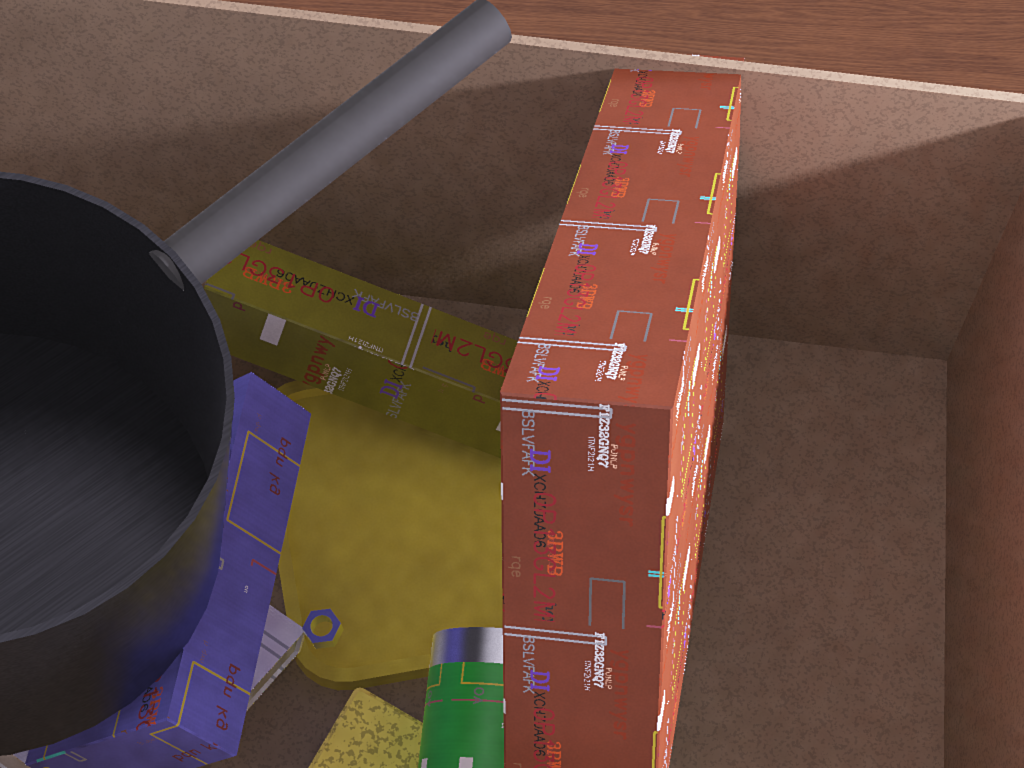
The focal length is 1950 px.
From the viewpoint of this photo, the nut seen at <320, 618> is 0.924 m away.
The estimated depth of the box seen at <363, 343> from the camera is 0.952 m.
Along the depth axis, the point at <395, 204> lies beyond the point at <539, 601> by 0.314 m.
